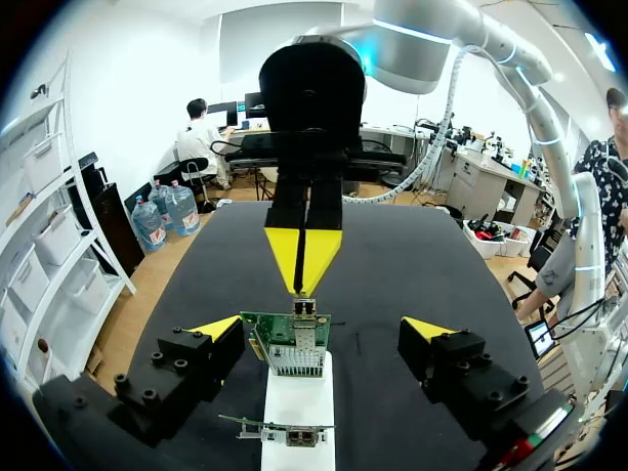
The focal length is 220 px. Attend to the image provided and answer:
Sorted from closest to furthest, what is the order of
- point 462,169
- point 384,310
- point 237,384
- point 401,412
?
point 401,412, point 237,384, point 384,310, point 462,169

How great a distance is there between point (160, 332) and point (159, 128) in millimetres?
2555

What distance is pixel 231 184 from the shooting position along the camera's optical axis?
8.503 feet

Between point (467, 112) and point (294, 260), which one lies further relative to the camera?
point (467, 112)

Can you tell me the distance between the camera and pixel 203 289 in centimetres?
33.9

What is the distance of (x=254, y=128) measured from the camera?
7.185 ft

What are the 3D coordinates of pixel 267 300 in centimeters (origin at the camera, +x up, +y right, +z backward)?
(-10.4, -7.4, -32.9)

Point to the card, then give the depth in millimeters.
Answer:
[290, 344], 163 millimeters

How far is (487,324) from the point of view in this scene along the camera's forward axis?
0.265 m

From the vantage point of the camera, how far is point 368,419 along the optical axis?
178 millimetres

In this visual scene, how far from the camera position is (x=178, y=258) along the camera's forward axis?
1.477 m

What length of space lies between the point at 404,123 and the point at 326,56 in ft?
9.690

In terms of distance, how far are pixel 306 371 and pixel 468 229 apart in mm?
1860

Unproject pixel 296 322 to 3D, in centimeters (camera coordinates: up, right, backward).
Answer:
(-6.1, -1.2, -14.3)

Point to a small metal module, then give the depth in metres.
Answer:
[303,307], 0.140 metres

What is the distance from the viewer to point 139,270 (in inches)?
52.07

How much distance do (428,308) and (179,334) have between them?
353 millimetres

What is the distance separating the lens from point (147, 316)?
3.324 ft

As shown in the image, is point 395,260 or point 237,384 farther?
point 395,260
